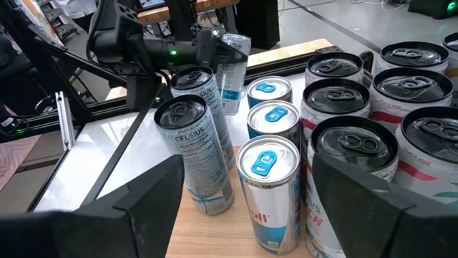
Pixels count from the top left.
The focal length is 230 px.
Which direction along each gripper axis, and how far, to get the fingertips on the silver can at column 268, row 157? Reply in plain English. Go 0.022 meters right, 0.036 meters down and 0.079 meters forward.
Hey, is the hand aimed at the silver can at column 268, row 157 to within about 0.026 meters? No.
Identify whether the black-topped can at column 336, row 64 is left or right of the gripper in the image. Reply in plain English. Pretty sure it's right.
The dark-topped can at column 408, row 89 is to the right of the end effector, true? Yes.
